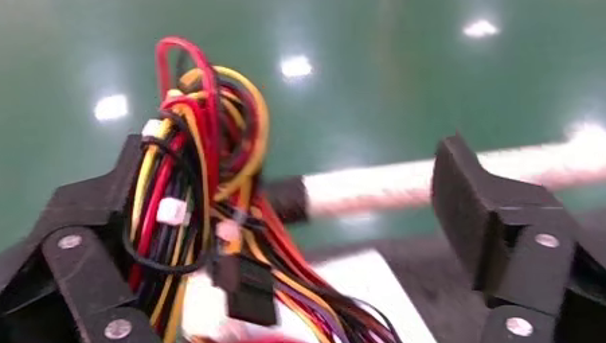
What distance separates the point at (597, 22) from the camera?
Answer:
Roughly 224.3 centimetres.
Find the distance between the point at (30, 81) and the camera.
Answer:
Roughly 224.6 centimetres.
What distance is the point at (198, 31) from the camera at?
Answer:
Roughly 244.7 centimetres.
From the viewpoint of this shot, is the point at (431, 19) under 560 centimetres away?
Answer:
Yep.
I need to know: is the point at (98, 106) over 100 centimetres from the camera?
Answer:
Yep.
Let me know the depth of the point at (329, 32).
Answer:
Roughly 234.1 centimetres.
